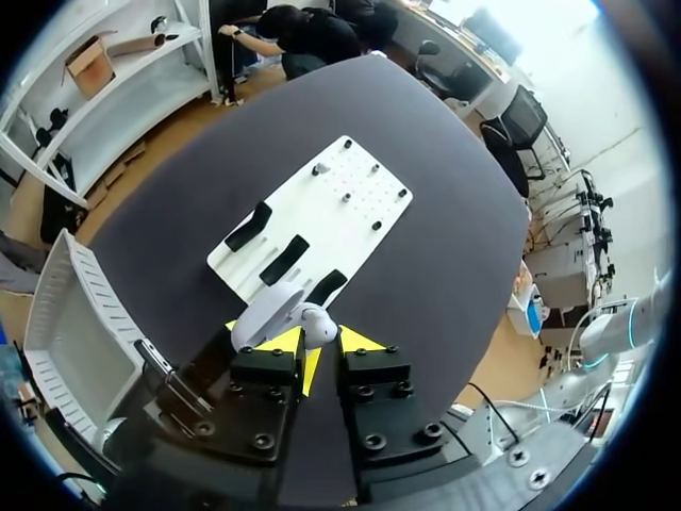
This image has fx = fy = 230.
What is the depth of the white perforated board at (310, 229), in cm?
31.8
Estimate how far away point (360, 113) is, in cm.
38.4
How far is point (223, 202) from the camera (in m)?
0.288
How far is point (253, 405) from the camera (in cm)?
6.0
